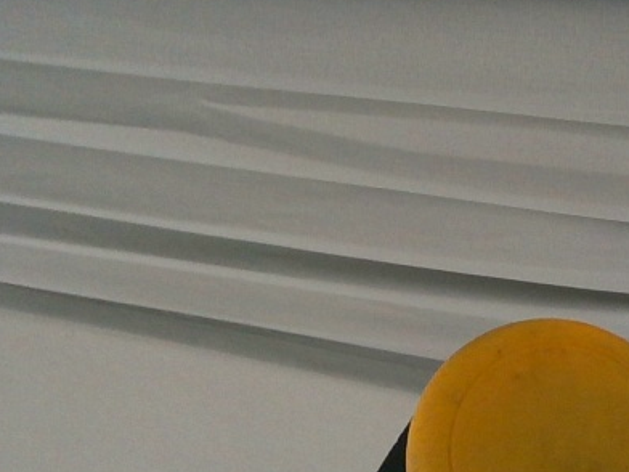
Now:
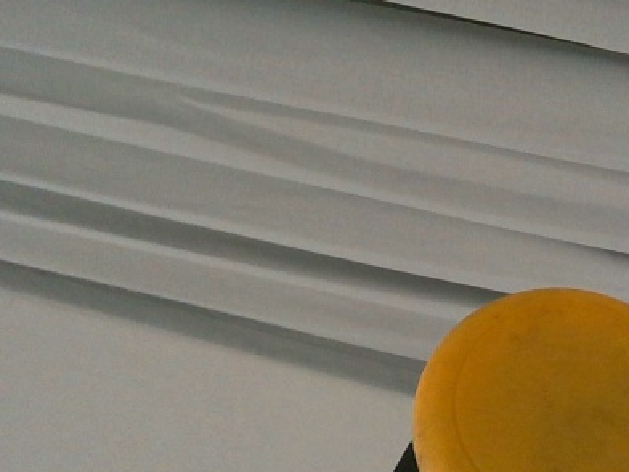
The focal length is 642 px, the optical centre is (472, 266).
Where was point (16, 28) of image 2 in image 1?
[19, 37]
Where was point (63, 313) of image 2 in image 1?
[118, 343]
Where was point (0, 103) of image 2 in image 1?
[25, 127]
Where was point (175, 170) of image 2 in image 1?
[204, 182]
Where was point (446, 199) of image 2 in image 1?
[491, 186]
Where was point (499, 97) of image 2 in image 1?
[538, 55]
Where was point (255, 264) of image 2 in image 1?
[299, 276]
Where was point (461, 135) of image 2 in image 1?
[498, 106]
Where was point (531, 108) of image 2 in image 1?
[576, 65]
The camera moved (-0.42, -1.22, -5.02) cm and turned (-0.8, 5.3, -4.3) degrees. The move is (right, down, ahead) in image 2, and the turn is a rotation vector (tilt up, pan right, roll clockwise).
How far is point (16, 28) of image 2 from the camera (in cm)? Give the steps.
Match in image 1: (19, 37)
Lens distortion: too large to triangulate
Depth by eye: about 39.6 cm
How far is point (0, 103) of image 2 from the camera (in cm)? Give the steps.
Match in image 1: (25, 127)
Lens distortion: too large to triangulate
Depth by eye: about 50.6 cm
